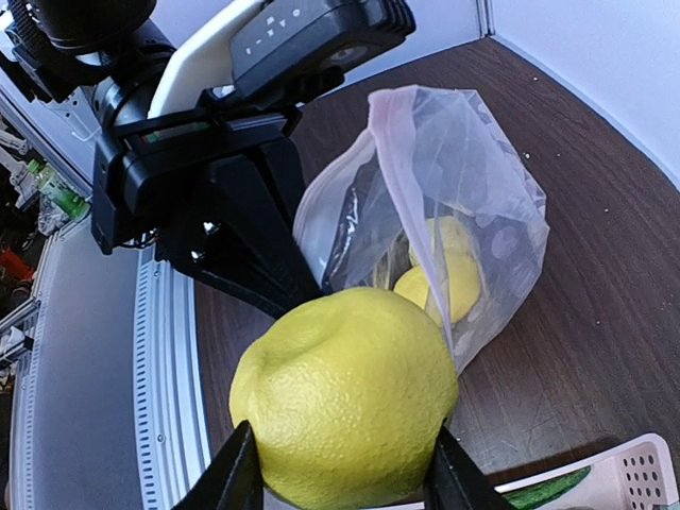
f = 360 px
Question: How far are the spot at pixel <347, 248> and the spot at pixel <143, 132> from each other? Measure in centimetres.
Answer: 8.7

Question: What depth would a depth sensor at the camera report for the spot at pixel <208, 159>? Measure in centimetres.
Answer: 11.8

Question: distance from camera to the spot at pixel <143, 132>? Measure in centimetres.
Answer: 10.7

